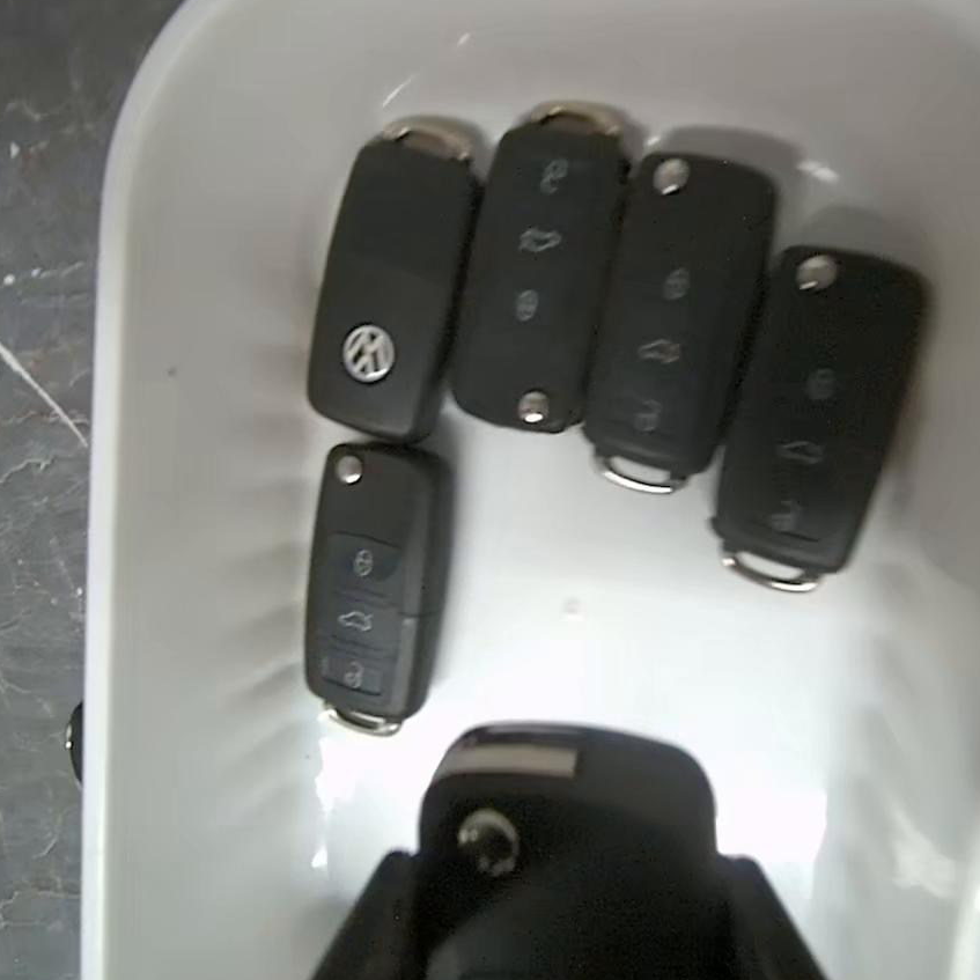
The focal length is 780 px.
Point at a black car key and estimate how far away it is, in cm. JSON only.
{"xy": [835, 346], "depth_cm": 16.1}
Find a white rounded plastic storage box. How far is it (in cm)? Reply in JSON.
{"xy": [781, 32], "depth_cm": 13.0}
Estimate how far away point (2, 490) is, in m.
0.23
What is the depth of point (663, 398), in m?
0.17
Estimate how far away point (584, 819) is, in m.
0.09
